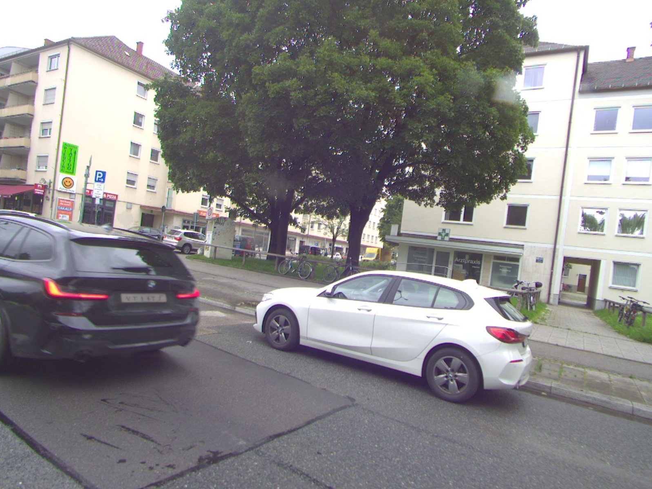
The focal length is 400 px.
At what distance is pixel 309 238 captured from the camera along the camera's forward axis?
62.3 meters

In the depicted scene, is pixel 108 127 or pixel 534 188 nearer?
pixel 534 188

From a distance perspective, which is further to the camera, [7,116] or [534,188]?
[7,116]

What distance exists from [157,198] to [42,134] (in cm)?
1030

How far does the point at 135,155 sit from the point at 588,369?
40.3 metres

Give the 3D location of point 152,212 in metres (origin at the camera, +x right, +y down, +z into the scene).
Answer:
(-17.23, -3.00, 40.68)

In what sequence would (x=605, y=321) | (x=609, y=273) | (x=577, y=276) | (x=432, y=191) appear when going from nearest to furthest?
(x=605, y=321)
(x=432, y=191)
(x=609, y=273)
(x=577, y=276)

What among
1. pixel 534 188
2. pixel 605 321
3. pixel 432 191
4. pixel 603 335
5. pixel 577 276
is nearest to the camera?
pixel 603 335

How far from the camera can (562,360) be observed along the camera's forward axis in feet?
24.8

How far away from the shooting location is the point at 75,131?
3411 cm

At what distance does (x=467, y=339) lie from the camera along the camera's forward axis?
4.74 metres

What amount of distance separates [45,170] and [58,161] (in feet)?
6.73

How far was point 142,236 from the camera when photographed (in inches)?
1229

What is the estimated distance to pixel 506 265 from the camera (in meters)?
26.0

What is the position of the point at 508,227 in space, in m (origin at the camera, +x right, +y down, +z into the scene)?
(11.99, -1.03, 26.03)

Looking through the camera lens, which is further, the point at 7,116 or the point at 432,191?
the point at 7,116

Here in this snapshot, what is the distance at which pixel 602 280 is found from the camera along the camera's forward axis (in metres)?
23.2

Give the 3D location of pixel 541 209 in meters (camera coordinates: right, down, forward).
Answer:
(13.64, -2.13, 25.12)

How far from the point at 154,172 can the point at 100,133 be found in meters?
5.87

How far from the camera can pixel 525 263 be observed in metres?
25.4

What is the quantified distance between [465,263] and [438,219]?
4727 mm

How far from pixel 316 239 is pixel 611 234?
45.0 metres

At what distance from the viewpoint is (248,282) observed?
44.9 feet
